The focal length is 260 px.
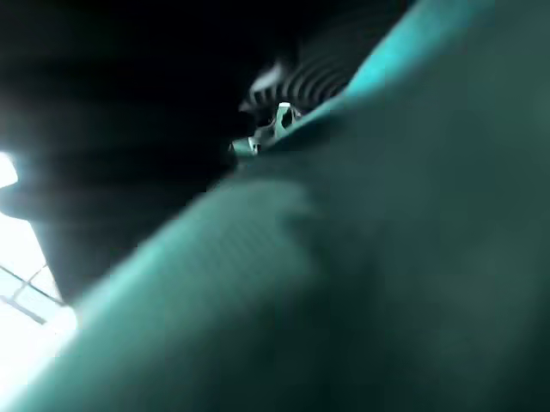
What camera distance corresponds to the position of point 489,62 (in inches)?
2.85

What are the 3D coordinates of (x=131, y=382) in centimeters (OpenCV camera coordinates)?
(-2.5, 3.1, 4.7)

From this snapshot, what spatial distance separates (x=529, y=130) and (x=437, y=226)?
3.4cm

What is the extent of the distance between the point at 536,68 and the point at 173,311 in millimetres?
110

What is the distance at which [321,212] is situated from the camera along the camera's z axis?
0.065 metres

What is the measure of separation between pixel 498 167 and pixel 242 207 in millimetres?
63

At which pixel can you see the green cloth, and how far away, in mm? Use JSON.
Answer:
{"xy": [361, 282], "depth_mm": 57}

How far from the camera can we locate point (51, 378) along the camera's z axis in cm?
5.1

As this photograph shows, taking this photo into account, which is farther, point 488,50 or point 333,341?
point 488,50

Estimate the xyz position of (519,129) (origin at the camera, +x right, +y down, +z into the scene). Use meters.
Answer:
(0.063, -0.022, 0.064)

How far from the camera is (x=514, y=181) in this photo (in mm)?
60

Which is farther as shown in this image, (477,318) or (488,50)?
(488,50)

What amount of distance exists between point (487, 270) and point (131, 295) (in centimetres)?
7.7

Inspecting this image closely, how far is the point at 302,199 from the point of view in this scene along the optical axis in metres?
0.067

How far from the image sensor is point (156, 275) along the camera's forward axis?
60 millimetres

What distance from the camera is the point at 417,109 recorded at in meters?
0.074

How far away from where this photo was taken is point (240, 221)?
0.065 meters
